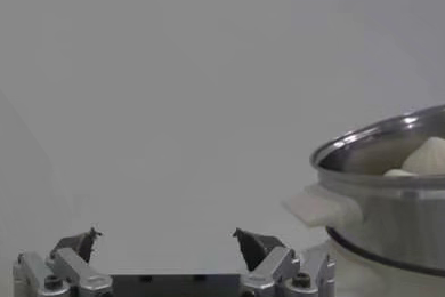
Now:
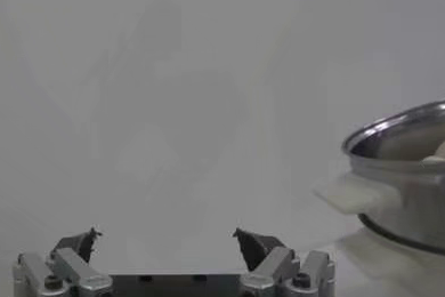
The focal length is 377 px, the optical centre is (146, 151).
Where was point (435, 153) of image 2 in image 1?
[401, 166]
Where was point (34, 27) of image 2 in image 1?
[12, 32]
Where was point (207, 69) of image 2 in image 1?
[185, 77]
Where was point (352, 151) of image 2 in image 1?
[319, 163]
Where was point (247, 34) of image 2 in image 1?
[224, 44]
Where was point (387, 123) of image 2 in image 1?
[355, 136]
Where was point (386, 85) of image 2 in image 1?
[360, 97]
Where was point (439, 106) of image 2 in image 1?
[404, 120]
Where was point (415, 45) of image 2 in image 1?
[389, 58]
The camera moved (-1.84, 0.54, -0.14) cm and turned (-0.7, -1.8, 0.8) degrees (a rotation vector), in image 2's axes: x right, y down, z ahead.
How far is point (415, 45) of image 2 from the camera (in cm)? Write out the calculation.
In image 1: (389, 58)
Lens distortion: small
Corrected for the turn = (389, 58) rotated by (0.7, 1.8, -0.8) degrees = (406, 48)
Parallax in x = 406 - 415 = -9 px, too small to triangulate
Depth ≈ 59.7 cm
